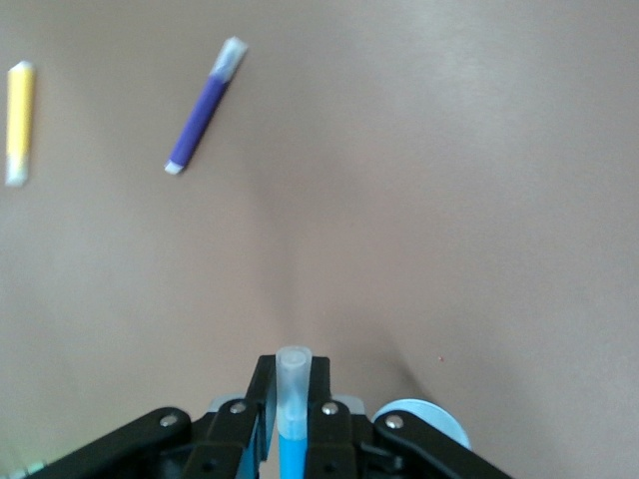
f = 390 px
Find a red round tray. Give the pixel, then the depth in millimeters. red round tray not found
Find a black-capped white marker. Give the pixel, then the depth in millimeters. not visible
How far would I have to move to get from the spot at x=165, y=272 to the blue marker at x=293, y=428 in a straight line in millimeters? Number only. 283
